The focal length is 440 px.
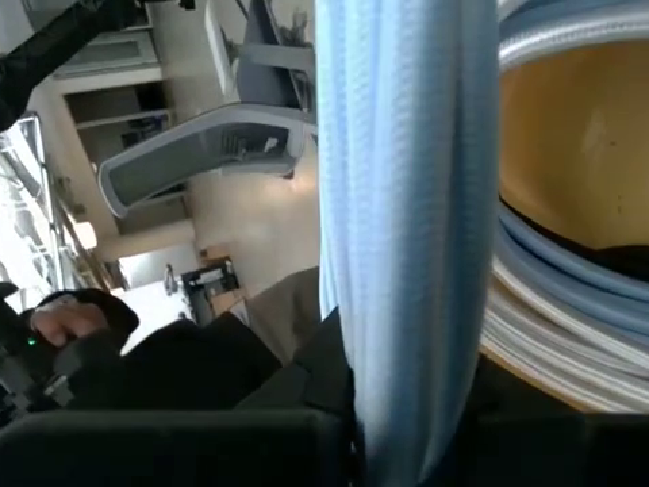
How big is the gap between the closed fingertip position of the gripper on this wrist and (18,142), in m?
5.000

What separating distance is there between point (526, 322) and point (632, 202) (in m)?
0.059

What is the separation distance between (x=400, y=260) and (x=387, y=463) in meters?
0.030

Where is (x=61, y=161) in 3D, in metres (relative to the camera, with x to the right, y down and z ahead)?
(-2.424, -0.754, 4.010)

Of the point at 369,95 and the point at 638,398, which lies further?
the point at 638,398

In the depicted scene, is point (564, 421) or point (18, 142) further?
point (18, 142)

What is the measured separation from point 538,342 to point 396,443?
112 millimetres

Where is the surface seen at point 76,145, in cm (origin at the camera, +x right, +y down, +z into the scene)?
(-230.7, -91.1, 404.6)

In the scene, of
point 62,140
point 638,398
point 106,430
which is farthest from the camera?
point 62,140

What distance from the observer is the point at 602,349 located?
0.469ft

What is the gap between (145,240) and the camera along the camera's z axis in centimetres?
394.6

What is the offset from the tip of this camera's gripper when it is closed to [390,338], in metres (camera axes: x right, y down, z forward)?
(-0.003, -0.006, -0.051)

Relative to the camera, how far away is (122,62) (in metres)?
4.005

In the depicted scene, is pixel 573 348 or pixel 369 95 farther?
pixel 573 348

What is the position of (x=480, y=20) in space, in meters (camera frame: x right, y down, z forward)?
(0.018, -0.026, 0.051)

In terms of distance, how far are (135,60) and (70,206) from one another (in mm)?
1477

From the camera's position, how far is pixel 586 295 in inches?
5.81

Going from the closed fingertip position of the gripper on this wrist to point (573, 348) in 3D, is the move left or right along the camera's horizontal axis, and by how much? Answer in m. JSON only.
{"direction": "right", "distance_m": 0.073}

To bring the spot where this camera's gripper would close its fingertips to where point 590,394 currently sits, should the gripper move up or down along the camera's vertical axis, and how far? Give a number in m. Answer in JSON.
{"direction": "down", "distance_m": 0.031}

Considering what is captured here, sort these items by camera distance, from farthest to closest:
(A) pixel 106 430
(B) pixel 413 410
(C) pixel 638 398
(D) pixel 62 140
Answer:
(D) pixel 62 140 > (C) pixel 638 398 > (B) pixel 413 410 > (A) pixel 106 430

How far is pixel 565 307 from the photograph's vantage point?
0.149 meters

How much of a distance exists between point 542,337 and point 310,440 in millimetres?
141

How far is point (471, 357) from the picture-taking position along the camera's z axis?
2.42 inches

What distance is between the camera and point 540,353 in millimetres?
150

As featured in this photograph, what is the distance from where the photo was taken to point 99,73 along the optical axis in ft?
13.067

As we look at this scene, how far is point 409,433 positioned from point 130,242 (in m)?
4.256

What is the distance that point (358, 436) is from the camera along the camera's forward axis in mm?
63
